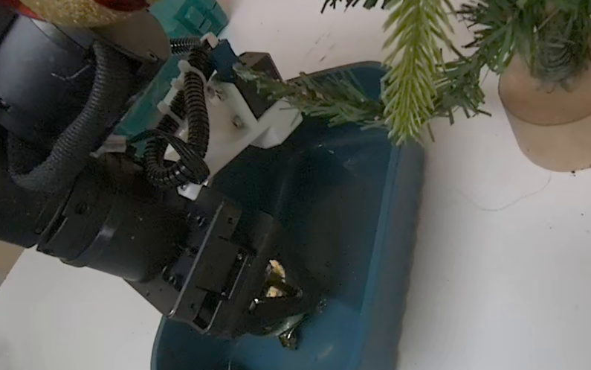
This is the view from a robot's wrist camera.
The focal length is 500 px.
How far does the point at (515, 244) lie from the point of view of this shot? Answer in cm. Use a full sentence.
Seen from the camera, the point at (515, 244) lies at a depth of 30.6 cm.
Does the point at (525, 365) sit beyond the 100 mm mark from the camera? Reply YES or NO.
YES.
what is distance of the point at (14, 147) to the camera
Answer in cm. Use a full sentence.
The point at (14, 147) appears at a camera distance of 24.4 cm.
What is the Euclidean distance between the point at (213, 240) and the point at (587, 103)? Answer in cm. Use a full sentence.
The point at (587, 103) lies at a distance from the point at (213, 240) of about 22.8 cm.
